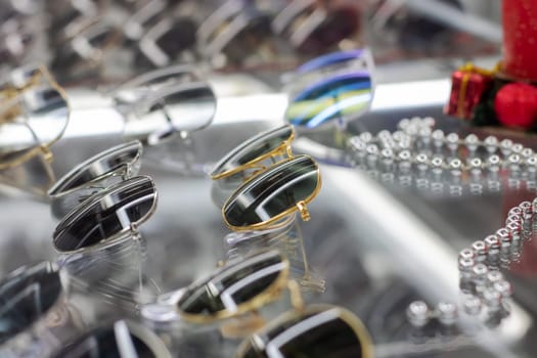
The spot at pixel x=465, y=79 and the sunglasses at x=235, y=288: distance in mm? Leave out the unit.
Answer: 207
How much distance lies between the spot at pixel x=418, y=289 and the silver-framed sunglasses at x=94, y=176, point to point in mm? Leave out the unit.
Answer: 186
Please estimate how far the spot at pixel x=215, y=134 lies from the spot at pixel x=480, y=75. Use mm. Leave out the unit.
Answer: 159
Given the sunglasses at x=235, y=288 and the silver-framed sunglasses at x=94, y=176, return the one closer to the camera.
Answer: sunglasses
Guess how far the spot at pixel x=215, y=134 is from the lens. Use mm. Leave out the unit.
Answer: 624
